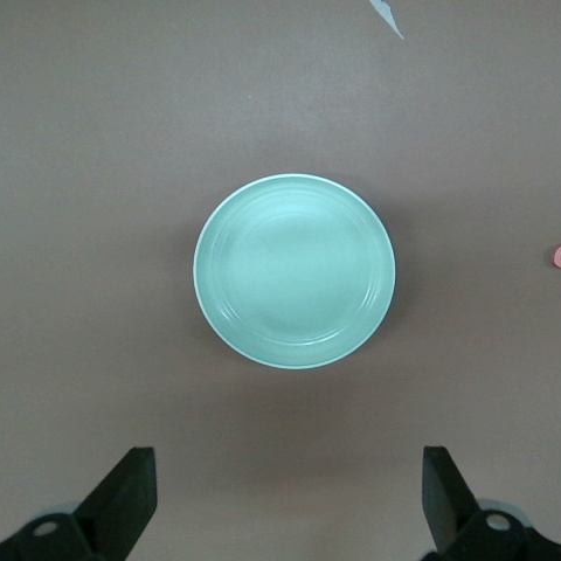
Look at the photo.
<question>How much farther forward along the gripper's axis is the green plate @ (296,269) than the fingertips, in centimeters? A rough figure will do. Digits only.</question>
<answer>30</answer>
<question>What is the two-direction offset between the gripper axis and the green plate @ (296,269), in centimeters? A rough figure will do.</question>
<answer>left: 1; up: 5</answer>
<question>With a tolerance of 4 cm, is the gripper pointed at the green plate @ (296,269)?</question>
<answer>no</answer>
